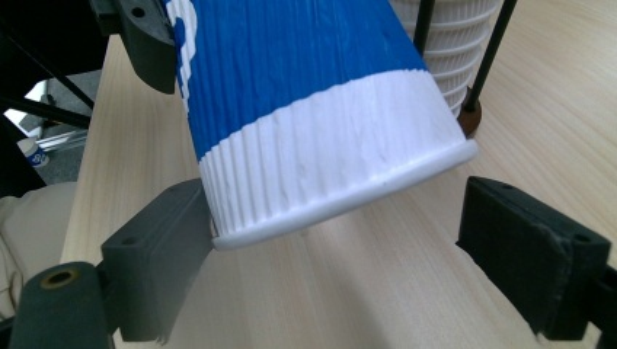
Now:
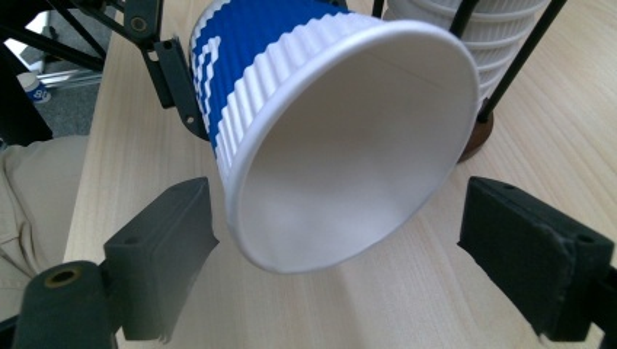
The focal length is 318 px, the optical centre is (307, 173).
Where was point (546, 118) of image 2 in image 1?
[533, 102]
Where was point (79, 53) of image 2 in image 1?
[75, 114]
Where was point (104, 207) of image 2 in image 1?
[95, 238]
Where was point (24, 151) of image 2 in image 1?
[16, 202]
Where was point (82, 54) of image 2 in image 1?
[78, 115]
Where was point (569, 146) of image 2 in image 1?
[562, 124]
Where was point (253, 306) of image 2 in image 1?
[257, 321]
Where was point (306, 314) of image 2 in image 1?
[315, 324]
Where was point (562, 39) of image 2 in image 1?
[533, 32]
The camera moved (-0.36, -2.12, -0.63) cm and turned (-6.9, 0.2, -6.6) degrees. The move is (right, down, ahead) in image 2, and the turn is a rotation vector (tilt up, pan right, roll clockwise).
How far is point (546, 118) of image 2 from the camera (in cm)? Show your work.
Same point in image 1: (533, 102)
Lens distortion: small
Without the rotation = (533, 102) rotated by (6.9, -0.2, 6.6) degrees = (547, 88)
Shift in y = 88 - 118 = -30 px
Pixels from centre = 88 - 173 = -85 px
Depth = (focal length * move down - pixels from centre * move ahead) / shift = (318 * (-2.12) - (-85) * (-0.63)) / (-30) = (-674.16 - 53.55) / (-30) = -727.71 / (-30) = 24.3 cm
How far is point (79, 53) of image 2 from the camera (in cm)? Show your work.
Same point in image 1: (75, 114)
Lens distortion: small
Without the rotation = (75, 114) rotated by (6.9, -0.2, 6.6) degrees = (76, 45)
Shift in y = 45 - 53 = -8 px, too small to triangulate
Depth: about 114.0 cm
